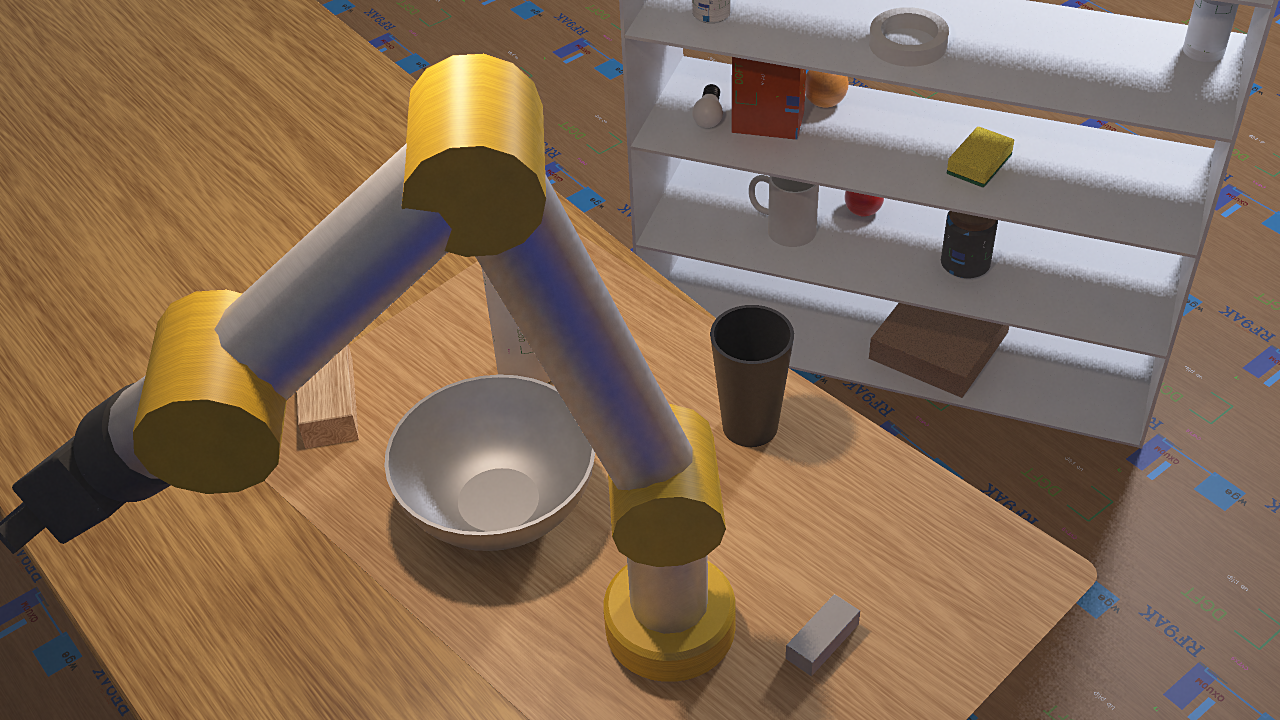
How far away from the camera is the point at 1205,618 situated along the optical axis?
206.2 centimetres

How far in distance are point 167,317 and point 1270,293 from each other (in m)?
2.14

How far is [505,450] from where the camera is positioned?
1.23 m

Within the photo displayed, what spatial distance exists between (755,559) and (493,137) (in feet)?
1.68

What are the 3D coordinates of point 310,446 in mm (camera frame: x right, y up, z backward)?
(-273, -72, -1253)

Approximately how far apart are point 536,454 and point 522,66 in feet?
6.35

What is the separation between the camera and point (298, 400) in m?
1.25

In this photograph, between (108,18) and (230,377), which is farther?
(108,18)

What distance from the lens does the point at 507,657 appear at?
110.4 cm

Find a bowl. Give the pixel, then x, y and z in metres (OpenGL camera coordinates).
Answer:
(489, 462), at (-0.123, -0.083, -1.229)

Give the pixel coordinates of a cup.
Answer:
(751,381)

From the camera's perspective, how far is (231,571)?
1.17 metres

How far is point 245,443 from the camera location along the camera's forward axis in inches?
30.14

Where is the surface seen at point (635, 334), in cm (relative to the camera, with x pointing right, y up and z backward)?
(-0.4, 2.3, -133.4)

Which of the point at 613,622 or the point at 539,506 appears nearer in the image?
the point at 613,622

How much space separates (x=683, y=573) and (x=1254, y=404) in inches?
62.92

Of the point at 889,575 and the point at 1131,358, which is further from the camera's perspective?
the point at 1131,358

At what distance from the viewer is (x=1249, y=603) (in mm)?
2076

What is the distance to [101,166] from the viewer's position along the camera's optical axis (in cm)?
153.3
